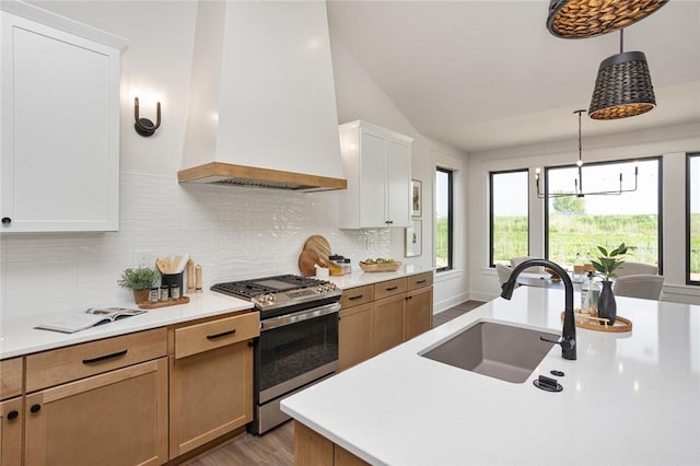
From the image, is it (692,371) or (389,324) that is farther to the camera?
(389,324)

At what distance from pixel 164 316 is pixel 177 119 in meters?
1.44

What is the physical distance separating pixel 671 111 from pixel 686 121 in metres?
0.66

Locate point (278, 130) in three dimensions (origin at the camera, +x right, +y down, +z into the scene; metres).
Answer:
(-0.52, -0.74, 2.53)

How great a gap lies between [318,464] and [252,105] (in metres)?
2.17

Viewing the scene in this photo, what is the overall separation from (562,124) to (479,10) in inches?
84.1

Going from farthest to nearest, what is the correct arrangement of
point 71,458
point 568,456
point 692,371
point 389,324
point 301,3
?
point 389,324 > point 301,3 > point 71,458 > point 692,371 > point 568,456

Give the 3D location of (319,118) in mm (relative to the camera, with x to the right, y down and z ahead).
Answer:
(-245, -931, 2840)

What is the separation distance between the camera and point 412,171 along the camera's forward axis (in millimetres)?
4922

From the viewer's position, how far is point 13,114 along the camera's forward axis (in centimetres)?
160

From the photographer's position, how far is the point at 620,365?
1242 millimetres

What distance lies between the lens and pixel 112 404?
1.69 metres

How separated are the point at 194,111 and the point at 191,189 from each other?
56 centimetres

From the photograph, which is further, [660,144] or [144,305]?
[660,144]

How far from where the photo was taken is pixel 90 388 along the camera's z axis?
161 centimetres

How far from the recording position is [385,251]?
4.44m

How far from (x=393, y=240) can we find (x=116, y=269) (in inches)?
123

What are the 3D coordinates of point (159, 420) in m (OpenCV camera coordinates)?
(-1.01, 1.00, 1.85)

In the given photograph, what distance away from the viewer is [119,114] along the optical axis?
81.0 inches

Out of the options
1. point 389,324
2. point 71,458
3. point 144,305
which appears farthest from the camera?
point 389,324

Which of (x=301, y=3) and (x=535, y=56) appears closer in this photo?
(x=301, y=3)

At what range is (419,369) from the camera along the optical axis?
1195 mm

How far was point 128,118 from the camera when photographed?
228 centimetres
